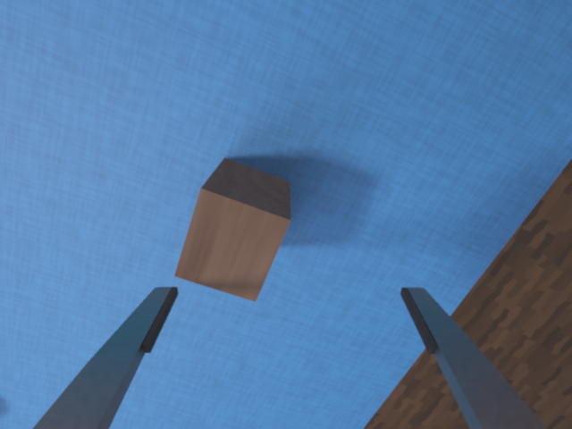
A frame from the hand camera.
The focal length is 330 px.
[request] Does the block lie left or right of the jaws?
[reply] Left.
[request] Does the surface at (106, 304) lie left or right of the jaws?
[reply] Left.
[request] Does the surface at (330, 65) lie left or right of the jaws?
[reply] Right.
[request] Does the surface at (165, 231) lie left or right of the jaws?
[reply] Left.
[request] If the end effector travels 3 centimeters straight along where it's pointed, does it stop short of the surface at (106, 304)? Yes or no?
[reply] Yes.
